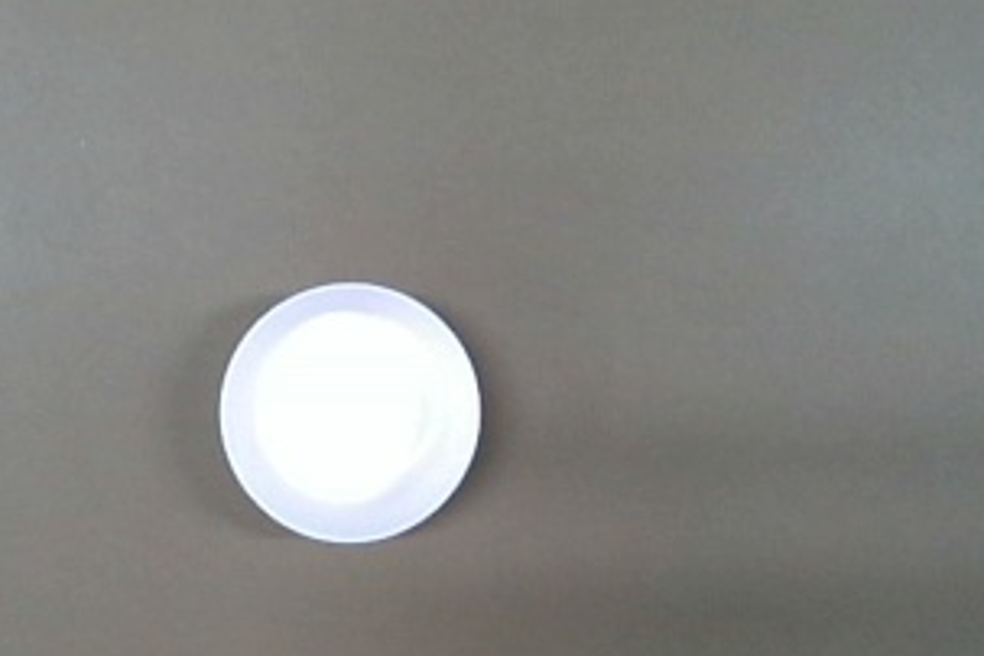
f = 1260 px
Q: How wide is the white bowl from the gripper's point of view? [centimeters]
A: approx. 12.5 cm
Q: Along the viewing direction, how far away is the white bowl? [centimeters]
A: approx. 61.7 cm
